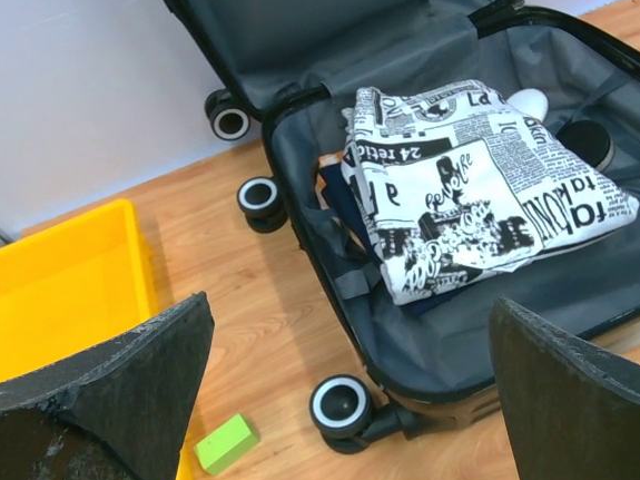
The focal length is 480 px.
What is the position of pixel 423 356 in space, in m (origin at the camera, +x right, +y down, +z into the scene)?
(0.096, 0.108, 0.436)

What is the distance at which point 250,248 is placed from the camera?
0.60m

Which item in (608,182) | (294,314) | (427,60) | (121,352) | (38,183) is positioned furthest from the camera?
(38,183)

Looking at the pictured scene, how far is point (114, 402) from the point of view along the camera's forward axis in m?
0.09

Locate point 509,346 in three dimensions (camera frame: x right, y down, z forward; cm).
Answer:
(5.1, 2.9, 12.5)

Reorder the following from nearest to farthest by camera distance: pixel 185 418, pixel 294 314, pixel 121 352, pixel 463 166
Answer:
pixel 121 352
pixel 185 418
pixel 463 166
pixel 294 314

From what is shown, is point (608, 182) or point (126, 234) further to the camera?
point (126, 234)

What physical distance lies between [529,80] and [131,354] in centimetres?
65.8

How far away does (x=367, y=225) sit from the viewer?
47.5cm

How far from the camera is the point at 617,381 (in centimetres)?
8.1

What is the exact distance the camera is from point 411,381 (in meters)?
0.38

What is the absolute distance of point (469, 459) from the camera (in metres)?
0.40

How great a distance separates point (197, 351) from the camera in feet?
0.45

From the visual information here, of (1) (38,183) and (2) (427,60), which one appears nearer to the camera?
(2) (427,60)

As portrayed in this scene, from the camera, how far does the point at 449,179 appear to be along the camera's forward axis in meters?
0.47

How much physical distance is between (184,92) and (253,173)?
0.457 feet

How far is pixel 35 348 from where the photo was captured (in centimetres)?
57.5

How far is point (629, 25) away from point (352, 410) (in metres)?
0.74

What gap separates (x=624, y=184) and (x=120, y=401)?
557mm

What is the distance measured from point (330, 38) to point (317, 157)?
142 millimetres

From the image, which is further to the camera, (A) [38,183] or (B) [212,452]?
(A) [38,183]

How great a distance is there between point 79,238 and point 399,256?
426 millimetres

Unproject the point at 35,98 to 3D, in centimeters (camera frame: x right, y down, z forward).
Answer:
(-35.1, -17.5, 62.0)
